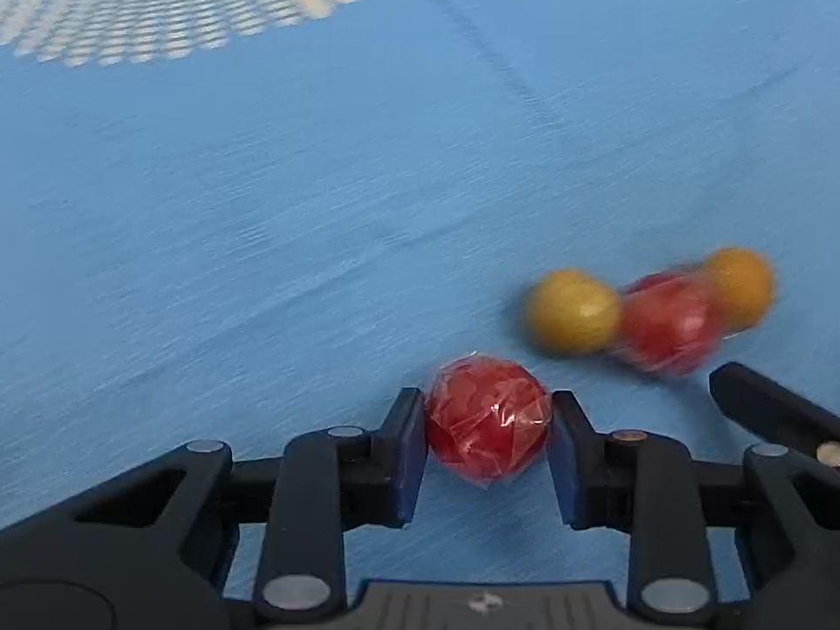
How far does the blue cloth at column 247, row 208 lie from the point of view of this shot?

~189 mm

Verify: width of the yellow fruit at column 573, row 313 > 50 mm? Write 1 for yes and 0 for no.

0

